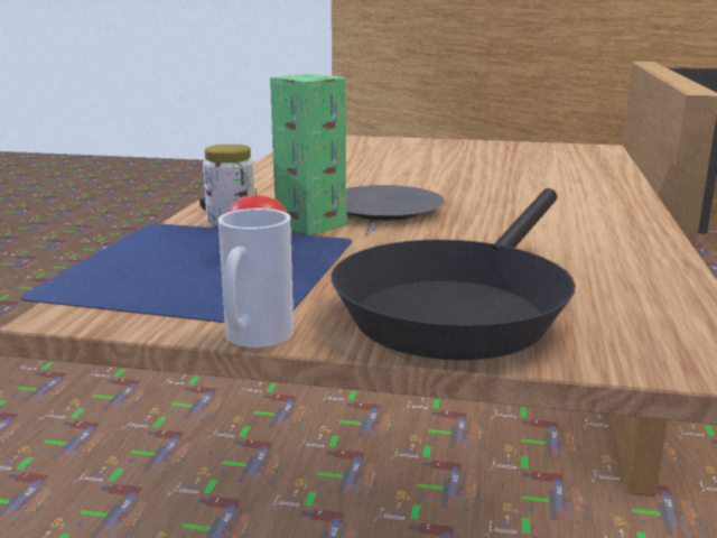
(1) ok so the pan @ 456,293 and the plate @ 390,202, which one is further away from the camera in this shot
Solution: the plate
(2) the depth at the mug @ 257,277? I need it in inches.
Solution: approx. 26.7 in
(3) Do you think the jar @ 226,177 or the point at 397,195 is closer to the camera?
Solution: the jar @ 226,177
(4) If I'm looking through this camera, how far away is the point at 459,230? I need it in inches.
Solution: approx. 41.5 in
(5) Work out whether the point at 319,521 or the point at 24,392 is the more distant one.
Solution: the point at 24,392
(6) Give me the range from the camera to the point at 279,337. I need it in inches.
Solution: approx. 27.8 in
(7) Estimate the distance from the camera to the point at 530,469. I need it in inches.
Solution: approx. 79.1 in
